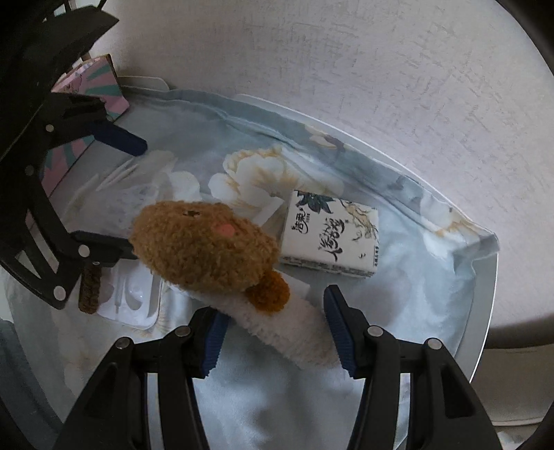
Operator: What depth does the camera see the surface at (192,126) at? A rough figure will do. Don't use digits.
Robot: seventeen centimetres
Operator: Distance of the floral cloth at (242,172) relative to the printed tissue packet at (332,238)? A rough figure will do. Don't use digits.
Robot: eight centimetres
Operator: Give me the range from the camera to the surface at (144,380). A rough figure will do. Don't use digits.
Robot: six centimetres
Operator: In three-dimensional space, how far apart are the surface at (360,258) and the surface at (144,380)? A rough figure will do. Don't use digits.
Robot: twelve centimetres
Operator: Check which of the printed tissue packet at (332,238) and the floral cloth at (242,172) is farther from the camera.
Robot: the floral cloth
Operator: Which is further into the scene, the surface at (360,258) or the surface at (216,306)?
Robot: the surface at (360,258)
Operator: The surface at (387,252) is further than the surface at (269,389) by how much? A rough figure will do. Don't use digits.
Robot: three centimetres
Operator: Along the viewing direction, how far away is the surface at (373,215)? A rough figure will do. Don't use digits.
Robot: thirteen centimetres
